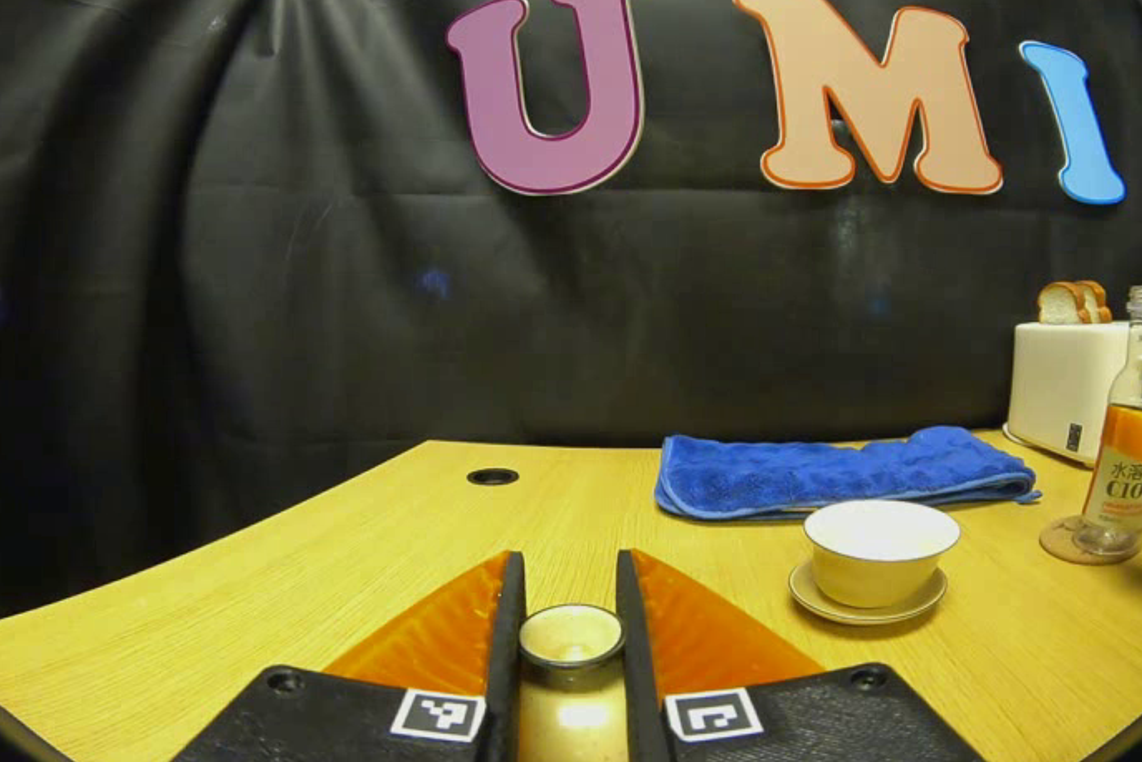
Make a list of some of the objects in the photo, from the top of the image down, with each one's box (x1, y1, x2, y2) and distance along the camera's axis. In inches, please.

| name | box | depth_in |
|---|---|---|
| blue towel | [656, 427, 1039, 521] | 16.2 |
| white bowl | [803, 500, 961, 609] | 7.9 |

